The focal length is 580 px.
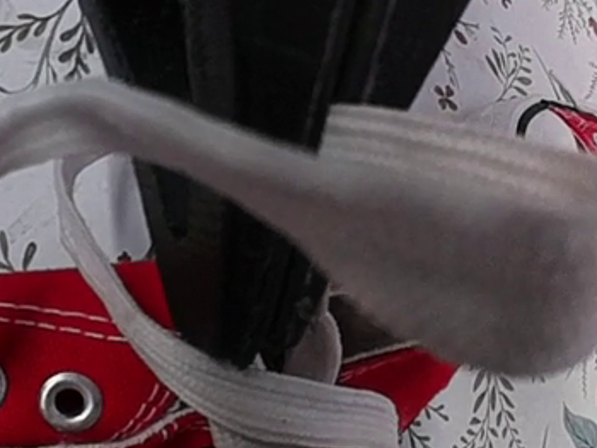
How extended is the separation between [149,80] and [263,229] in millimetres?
29

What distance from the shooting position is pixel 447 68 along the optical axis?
0.237 metres

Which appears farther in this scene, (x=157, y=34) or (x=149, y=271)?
(x=149, y=271)

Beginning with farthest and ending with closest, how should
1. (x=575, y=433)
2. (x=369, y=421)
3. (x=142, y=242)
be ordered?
(x=575, y=433) → (x=142, y=242) → (x=369, y=421)

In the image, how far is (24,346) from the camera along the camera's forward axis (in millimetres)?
80

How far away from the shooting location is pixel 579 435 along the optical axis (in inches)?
8.81

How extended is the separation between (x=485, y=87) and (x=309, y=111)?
0.697 feet

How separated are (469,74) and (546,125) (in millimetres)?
61

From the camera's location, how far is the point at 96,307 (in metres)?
0.087

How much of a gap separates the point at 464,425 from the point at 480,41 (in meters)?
0.169

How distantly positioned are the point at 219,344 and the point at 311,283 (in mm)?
14

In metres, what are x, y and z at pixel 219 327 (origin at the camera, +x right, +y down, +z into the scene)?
(-0.010, 0.013, 0.070)

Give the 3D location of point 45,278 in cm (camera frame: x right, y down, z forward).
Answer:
(-4.1, 1.0, 8.9)

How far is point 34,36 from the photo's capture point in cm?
15.3

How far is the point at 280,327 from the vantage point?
0.074 m

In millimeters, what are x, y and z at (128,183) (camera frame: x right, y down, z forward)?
(-47, -11, 158)

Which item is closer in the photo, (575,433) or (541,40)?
(575,433)

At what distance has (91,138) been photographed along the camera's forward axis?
59 millimetres

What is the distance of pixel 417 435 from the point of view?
18.4cm

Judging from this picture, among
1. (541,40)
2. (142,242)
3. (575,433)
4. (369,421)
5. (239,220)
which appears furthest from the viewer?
(541,40)

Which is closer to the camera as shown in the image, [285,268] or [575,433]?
[285,268]

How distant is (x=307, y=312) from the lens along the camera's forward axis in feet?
0.242
